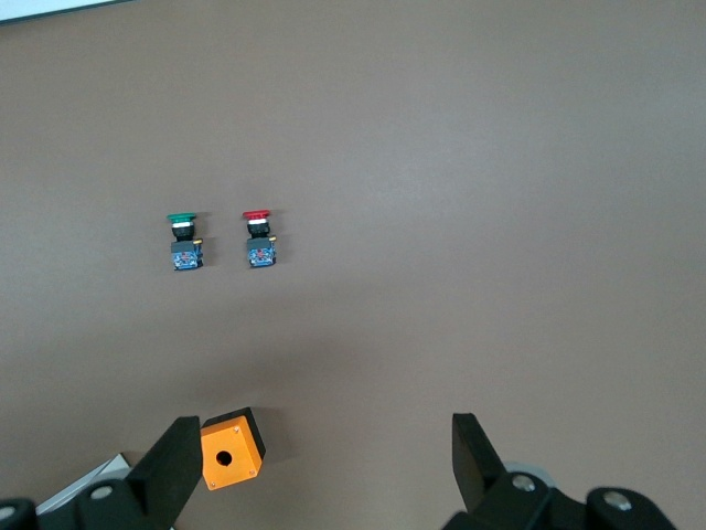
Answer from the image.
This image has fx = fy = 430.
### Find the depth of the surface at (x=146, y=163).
The camera is 60.9 centimeters from the surface at (x=146, y=163).

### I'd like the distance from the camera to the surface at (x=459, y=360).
About 64.1 centimeters from the camera.

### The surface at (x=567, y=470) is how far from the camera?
Roughly 66.0 centimeters from the viewpoint.

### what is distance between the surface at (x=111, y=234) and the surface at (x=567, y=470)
Around 77.8 centimeters.

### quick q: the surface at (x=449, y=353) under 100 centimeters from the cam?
yep

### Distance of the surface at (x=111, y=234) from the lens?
I'd say 61.9 centimeters.

